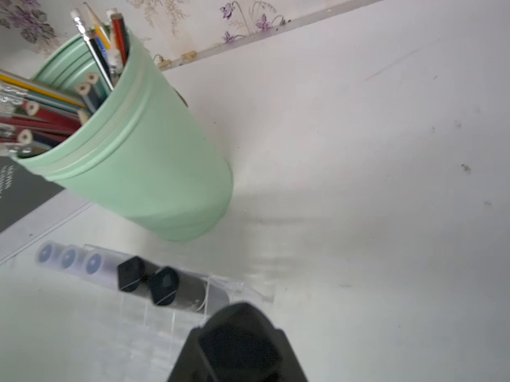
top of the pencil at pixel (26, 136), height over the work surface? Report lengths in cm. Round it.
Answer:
17 cm
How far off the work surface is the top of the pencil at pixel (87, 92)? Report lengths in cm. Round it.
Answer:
17 cm
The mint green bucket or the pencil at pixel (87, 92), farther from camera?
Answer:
the mint green bucket
